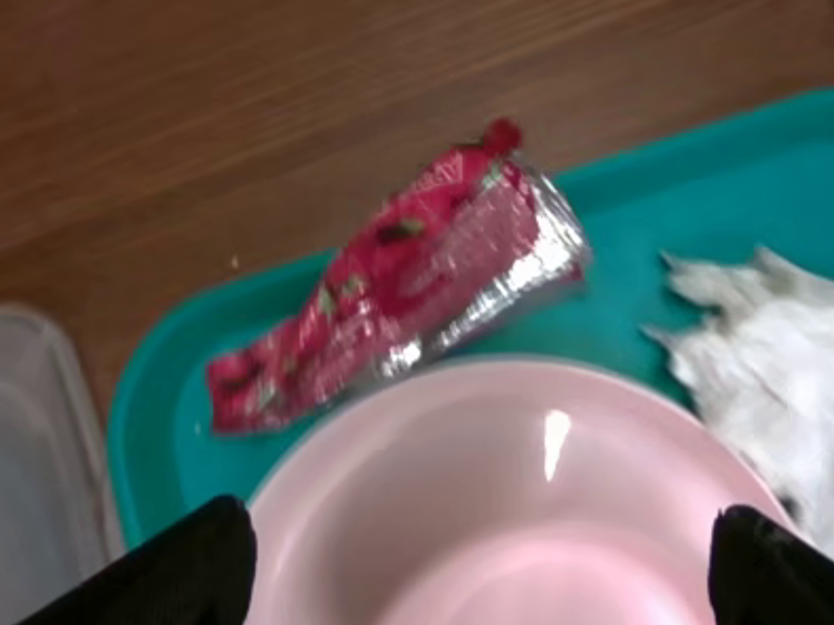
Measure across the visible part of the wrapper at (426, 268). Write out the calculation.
Real span: about 13.4 cm
Edge pixels: (213, 399), (555, 190)
Span in the image = sqrt((555 - 213)^2 + (399 - 190)^2) = 401 px
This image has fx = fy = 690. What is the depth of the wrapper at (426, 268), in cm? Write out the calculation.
Distance = focal length * real span / span in the image = 690 * 13.4 / 401 = 23.1 cm
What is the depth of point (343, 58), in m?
0.268
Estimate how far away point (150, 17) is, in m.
0.274
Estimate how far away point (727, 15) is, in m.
0.267
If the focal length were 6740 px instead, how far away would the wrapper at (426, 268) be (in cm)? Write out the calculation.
Distance = focal length * real span / span in the image = 6740 * 13.4 / 401 = 225.2 cm
